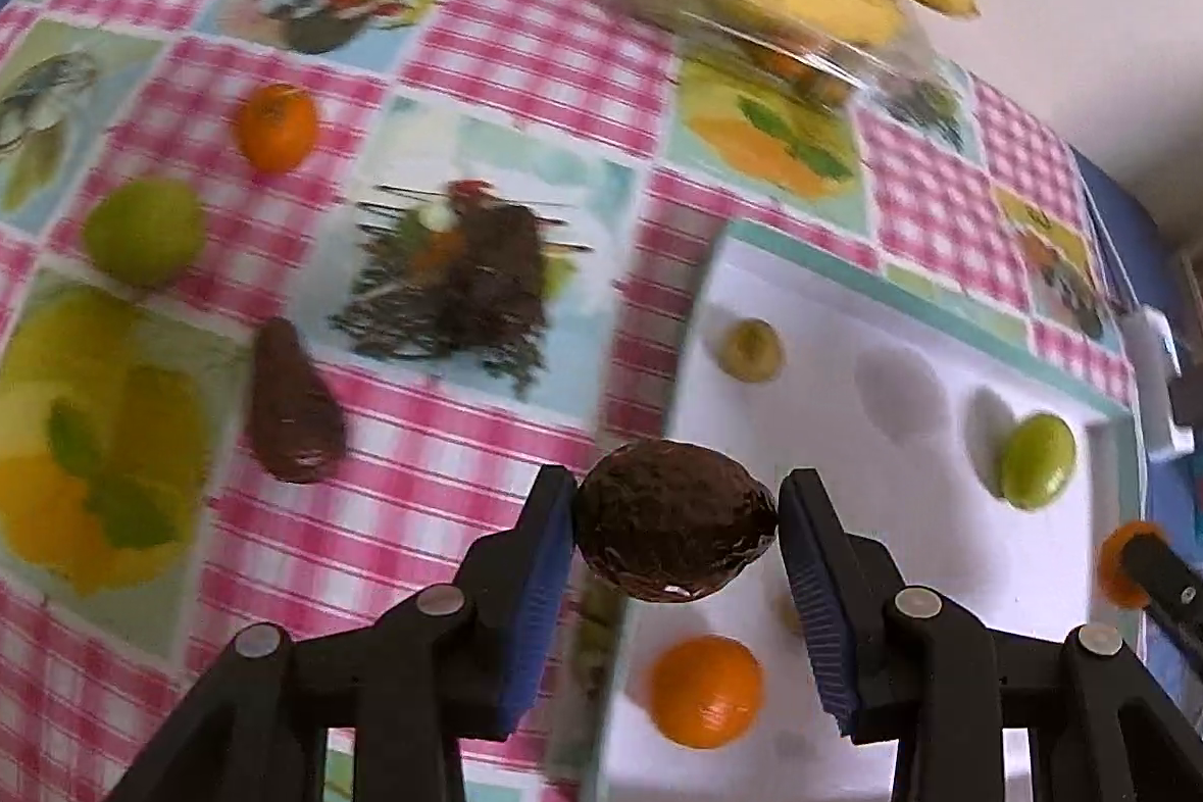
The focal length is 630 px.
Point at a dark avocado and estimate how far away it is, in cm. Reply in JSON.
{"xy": [673, 517], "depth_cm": 10.1}
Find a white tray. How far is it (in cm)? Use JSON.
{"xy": [907, 315], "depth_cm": 27.6}
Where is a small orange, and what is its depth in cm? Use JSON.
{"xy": [278, 126], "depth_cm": 18.9}
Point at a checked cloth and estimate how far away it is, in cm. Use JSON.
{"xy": [515, 49], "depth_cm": 27.2}
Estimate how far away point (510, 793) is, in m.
0.15
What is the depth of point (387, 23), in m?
0.25
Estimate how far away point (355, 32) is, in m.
0.24
